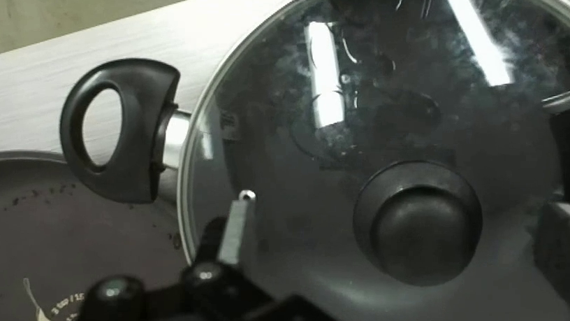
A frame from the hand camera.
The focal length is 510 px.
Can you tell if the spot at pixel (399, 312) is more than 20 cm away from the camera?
yep
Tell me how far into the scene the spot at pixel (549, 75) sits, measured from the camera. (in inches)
9.4 in
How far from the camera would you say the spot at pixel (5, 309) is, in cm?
44.3 cm
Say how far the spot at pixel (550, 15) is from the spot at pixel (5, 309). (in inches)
18.1 in
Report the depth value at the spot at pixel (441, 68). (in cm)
24.2 cm
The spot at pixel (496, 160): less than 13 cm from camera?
nope
